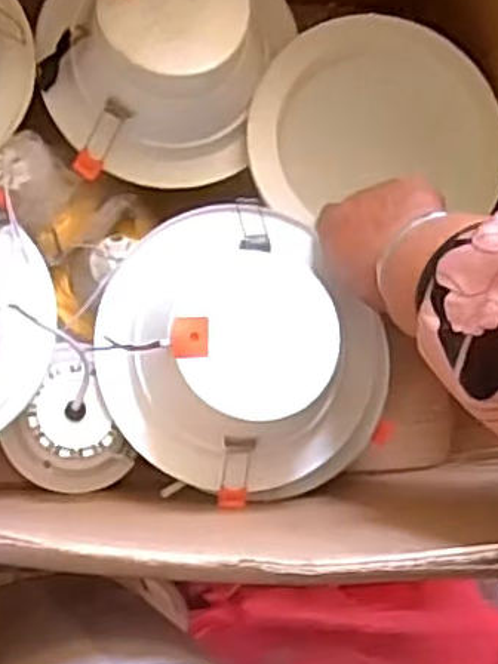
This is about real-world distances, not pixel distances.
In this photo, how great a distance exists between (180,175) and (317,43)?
135mm

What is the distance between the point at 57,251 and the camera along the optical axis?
63.2 centimetres

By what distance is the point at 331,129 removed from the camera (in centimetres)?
65.3

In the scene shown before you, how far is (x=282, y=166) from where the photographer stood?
0.646 meters

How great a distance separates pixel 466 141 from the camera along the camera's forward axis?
65.5 centimetres

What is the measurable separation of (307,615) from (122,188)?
0.350m

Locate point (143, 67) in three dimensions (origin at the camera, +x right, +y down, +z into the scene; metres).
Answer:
(-0.069, -0.168, 0.583)

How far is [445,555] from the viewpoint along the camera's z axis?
302 mm

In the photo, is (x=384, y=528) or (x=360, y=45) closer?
(x=384, y=528)

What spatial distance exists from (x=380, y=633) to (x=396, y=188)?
1.124 ft

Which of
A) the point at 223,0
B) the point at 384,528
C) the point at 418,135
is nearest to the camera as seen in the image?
the point at 384,528

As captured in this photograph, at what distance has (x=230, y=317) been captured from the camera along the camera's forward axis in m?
0.513

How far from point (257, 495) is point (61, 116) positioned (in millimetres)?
302

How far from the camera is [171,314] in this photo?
534mm

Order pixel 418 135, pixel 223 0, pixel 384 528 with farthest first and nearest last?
pixel 418 135, pixel 223 0, pixel 384 528

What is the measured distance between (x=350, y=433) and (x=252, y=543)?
142 mm

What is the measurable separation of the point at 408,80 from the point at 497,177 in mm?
95

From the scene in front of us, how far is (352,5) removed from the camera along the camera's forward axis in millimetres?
751

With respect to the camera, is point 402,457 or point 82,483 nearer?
point 82,483

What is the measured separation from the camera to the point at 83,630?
0.341 m

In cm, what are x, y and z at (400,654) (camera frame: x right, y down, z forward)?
(12.0, 25.4, 66.1)

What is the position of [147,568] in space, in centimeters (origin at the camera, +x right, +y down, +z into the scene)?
(-3.4, 7.9, 28.1)
